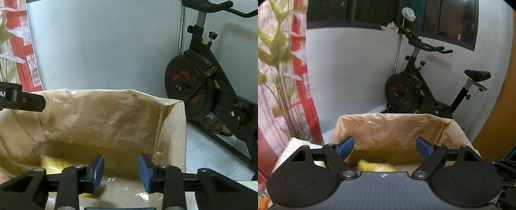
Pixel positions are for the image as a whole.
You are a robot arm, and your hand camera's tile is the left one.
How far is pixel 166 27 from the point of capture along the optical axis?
1.33 metres

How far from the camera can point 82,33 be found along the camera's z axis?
1.05 meters

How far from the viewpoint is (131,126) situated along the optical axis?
32.1cm

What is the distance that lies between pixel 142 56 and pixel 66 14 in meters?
0.62

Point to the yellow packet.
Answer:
(54, 162)

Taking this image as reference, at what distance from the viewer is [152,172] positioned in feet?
0.31

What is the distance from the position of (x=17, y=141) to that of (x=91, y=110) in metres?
0.15

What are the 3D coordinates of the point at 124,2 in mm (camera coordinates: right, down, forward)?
(-26, -688, 1103)

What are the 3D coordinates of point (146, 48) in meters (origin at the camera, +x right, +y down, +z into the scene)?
(0.132, -0.412, 1.321)

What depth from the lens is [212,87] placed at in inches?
41.91

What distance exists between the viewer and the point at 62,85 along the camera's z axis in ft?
3.63

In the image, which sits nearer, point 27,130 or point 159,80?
point 27,130

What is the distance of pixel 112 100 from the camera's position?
1.025ft

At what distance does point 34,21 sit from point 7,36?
37.0 cm

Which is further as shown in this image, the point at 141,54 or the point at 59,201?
the point at 141,54

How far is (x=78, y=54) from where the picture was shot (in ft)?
3.56

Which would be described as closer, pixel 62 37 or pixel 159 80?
pixel 62 37

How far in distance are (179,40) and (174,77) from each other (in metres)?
0.36
